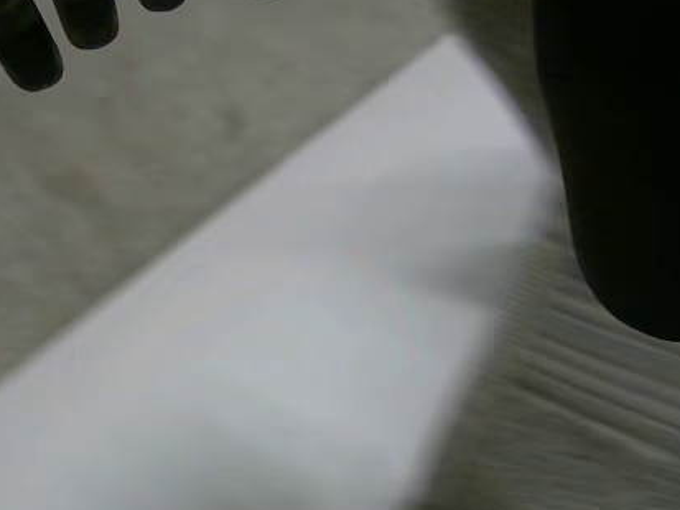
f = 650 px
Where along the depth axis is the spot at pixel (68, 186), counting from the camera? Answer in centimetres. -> 54.9 centimetres
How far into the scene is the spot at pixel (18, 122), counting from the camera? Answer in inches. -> 20.2 inches
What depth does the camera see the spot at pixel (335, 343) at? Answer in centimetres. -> 49.4 centimetres
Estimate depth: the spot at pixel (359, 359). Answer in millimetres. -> 478 millimetres
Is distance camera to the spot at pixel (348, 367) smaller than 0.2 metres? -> no
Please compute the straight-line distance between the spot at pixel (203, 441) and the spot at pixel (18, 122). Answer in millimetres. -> 303 millimetres
